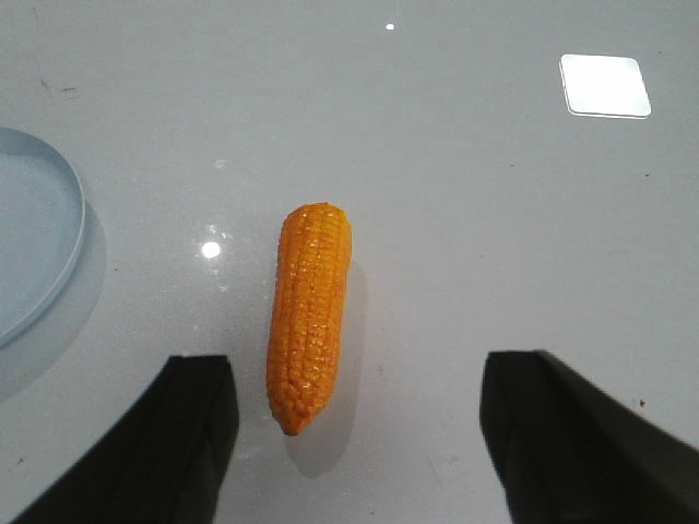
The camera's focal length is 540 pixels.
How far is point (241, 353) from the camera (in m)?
0.32
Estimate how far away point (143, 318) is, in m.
0.33
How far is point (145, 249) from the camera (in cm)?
35.9
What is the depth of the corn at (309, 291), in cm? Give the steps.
True size ≈ 13.3 cm
Opposite edges: (295, 433), (319, 203)
Size in the image = √((319 - 295)² + (433 - 203)²) = 231 px
Depth = focal length · true size / size in the image = 540 · 13.3 / 231 = 31.1 cm
